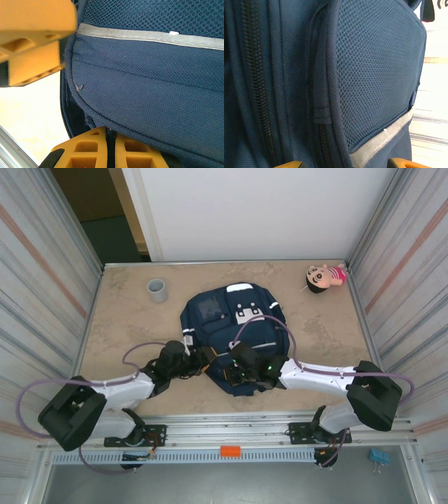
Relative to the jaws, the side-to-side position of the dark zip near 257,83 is 4 centimeters left.
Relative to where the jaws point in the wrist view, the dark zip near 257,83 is 4 centimeters up.
